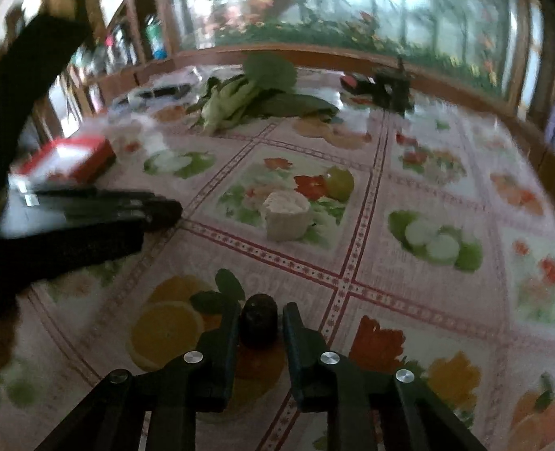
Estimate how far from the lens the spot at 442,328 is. Around 112 mm.
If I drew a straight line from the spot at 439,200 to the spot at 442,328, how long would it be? Around 116 mm.
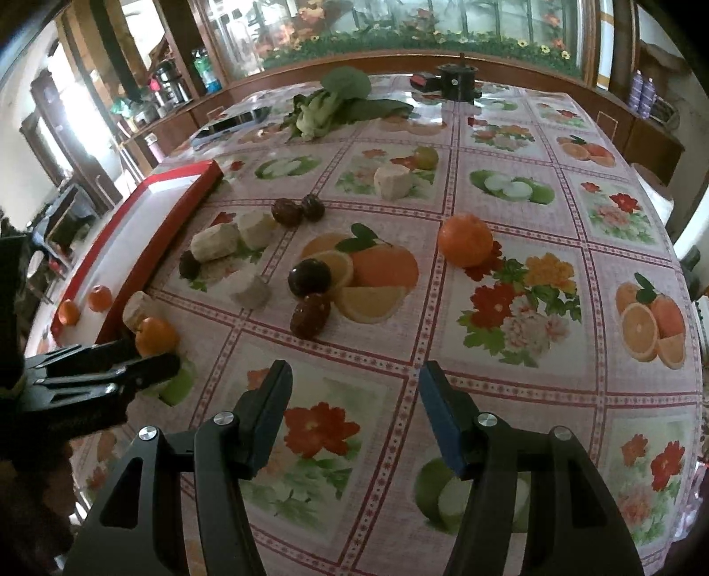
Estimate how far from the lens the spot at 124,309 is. Around 177 mm.
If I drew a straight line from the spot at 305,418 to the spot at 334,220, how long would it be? Around 150 mm.
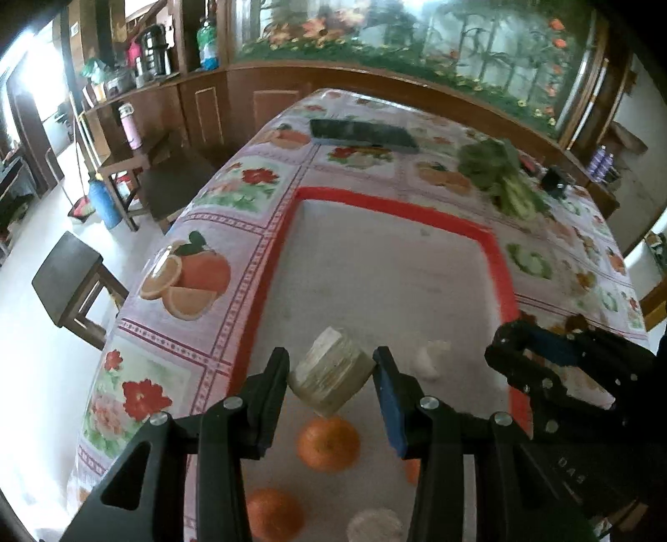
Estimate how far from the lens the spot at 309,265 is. Around 205 mm.
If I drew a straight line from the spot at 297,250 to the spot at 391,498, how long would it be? Around 200 mm.
